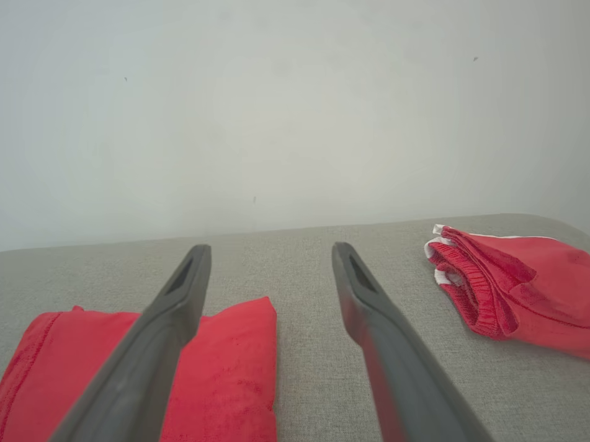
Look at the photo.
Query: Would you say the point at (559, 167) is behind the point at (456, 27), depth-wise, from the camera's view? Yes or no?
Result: Yes.
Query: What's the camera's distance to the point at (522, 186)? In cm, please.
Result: 58.7
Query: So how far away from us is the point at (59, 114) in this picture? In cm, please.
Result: 55.2
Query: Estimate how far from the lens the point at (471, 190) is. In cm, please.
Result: 59.3
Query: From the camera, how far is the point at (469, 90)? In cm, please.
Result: 52.2
